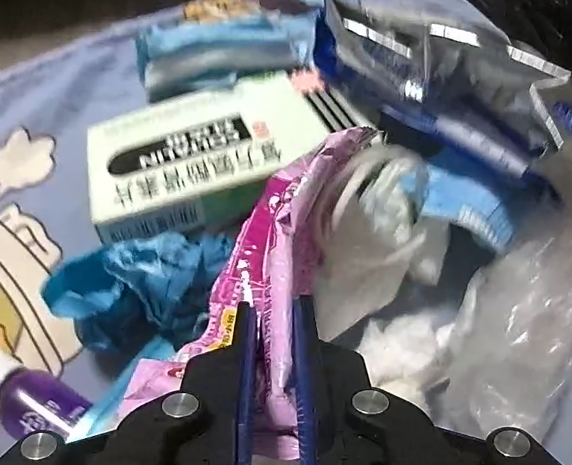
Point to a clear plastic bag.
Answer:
[514,336]

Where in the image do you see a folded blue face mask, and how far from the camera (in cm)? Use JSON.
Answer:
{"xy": [201, 58], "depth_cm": 21.9}

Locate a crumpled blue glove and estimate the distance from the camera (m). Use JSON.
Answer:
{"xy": [143, 291], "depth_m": 0.158}

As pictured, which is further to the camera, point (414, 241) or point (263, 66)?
point (263, 66)

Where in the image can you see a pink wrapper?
[268,253]

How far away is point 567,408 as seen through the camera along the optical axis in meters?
0.17

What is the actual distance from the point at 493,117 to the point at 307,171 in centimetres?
8.3

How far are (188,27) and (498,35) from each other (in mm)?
156

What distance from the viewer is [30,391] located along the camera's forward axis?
0.15m

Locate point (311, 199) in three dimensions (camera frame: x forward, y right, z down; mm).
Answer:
(141, 8, -10)

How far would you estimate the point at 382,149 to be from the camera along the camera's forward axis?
6.80 inches

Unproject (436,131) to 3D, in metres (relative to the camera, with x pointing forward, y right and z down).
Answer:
(0.182, 0.063, -0.042)

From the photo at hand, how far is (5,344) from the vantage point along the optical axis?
0.18m

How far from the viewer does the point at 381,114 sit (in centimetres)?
20.3

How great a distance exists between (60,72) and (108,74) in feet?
0.10

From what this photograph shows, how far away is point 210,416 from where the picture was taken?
7.8cm

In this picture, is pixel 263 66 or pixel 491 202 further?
pixel 263 66

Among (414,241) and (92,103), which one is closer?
(414,241)

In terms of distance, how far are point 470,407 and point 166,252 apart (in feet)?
0.42

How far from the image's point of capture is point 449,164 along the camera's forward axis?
0.600 ft

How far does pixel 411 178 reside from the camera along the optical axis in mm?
174

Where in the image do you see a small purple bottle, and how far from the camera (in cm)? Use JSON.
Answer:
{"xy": [23, 389], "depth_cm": 14.9}
